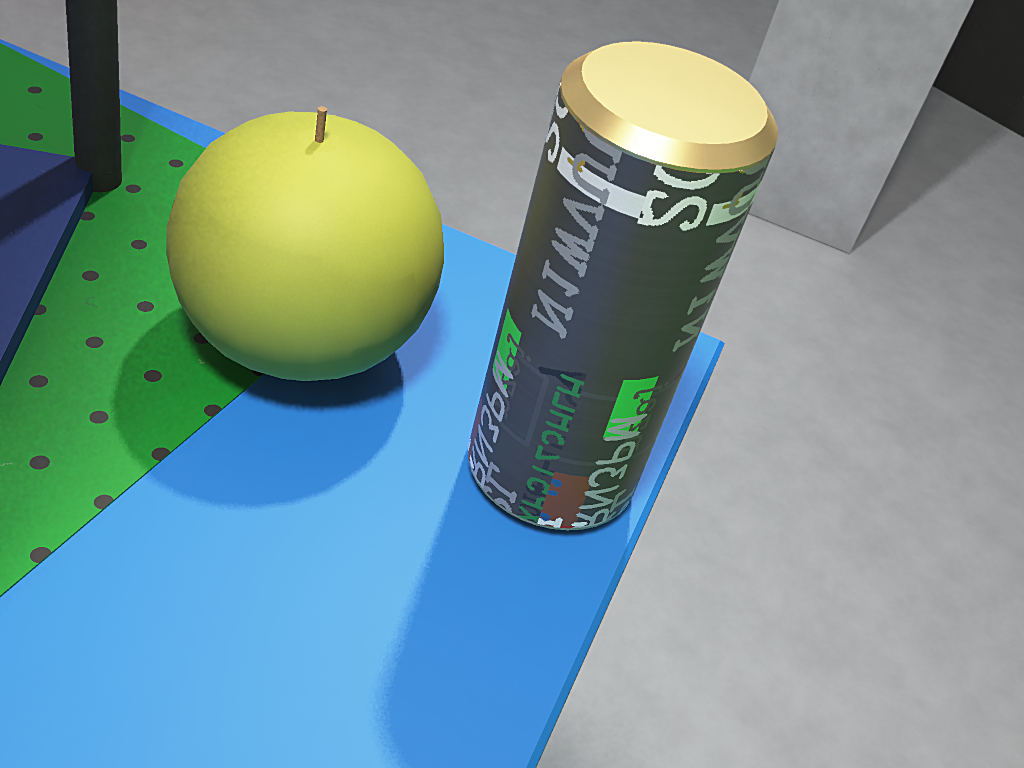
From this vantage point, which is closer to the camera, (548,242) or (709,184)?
(709,184)

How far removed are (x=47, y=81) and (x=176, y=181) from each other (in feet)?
0.261

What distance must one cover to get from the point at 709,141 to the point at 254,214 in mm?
128

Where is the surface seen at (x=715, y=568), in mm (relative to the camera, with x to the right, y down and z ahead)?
(265, 240, 1542)

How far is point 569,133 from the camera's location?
10.71 inches

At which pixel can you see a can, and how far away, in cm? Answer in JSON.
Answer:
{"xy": [614, 276], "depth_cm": 28.3}

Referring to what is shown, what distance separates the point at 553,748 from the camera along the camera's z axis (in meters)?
1.305

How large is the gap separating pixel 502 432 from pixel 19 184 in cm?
19.7

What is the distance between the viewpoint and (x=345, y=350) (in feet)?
1.113

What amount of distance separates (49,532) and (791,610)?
4.327 feet

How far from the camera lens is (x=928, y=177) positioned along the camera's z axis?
2423 mm

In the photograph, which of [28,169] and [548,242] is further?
[28,169]

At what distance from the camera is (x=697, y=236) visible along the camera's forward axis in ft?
0.906

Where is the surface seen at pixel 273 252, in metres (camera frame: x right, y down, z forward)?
(-0.064, -0.036, 0.321)

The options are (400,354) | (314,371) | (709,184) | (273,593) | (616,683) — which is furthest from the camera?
(616,683)

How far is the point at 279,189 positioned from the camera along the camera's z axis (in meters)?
0.323

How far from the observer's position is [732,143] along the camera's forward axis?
0.265 metres

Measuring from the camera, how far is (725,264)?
0.969ft
